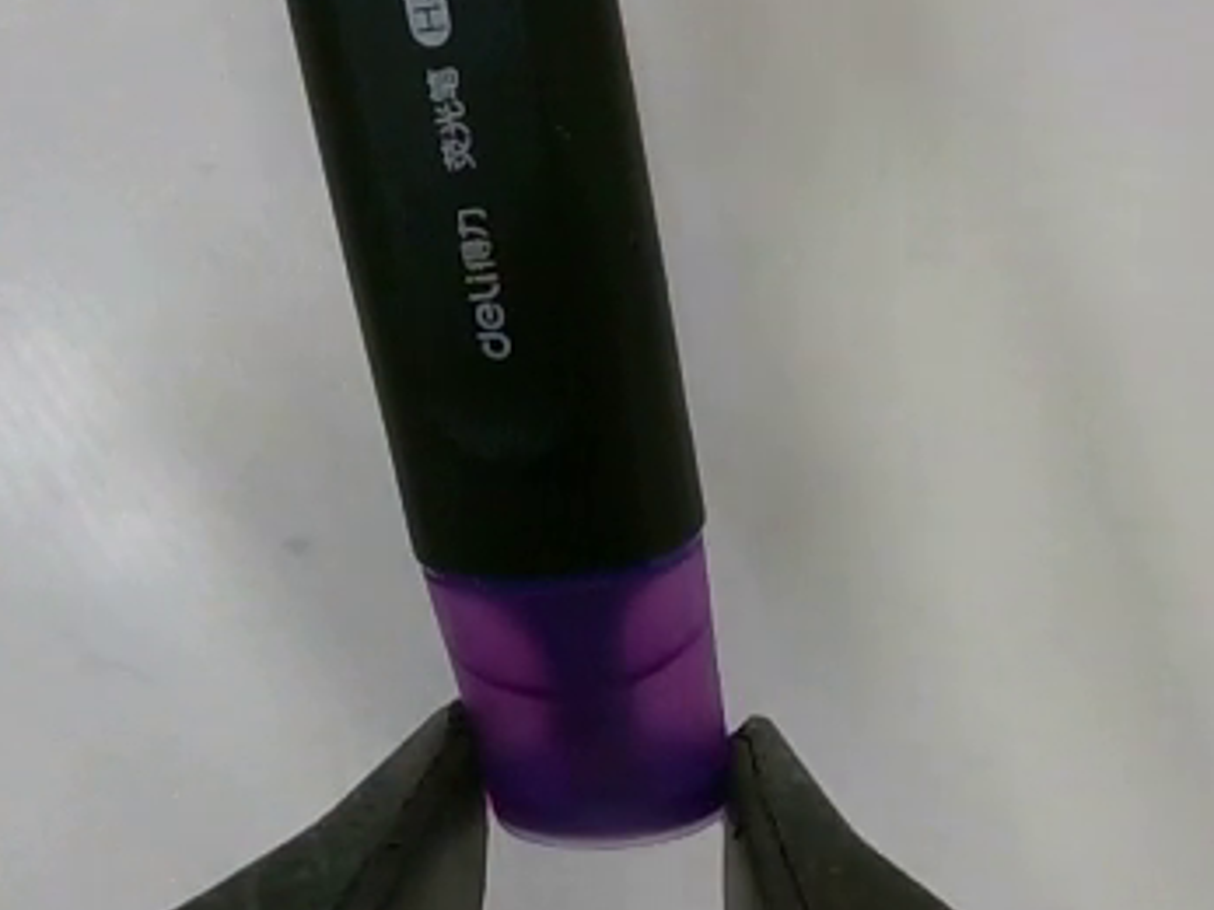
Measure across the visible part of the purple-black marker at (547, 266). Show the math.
Actual size ~ 2.5 cm
Edges: (359, 302), (655, 247)
Size in pixels = sqrt((655 - 359)**2 + (302 - 247)**2) = 301 px
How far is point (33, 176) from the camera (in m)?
0.183
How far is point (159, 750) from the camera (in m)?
0.233
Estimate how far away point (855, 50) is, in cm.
19.2
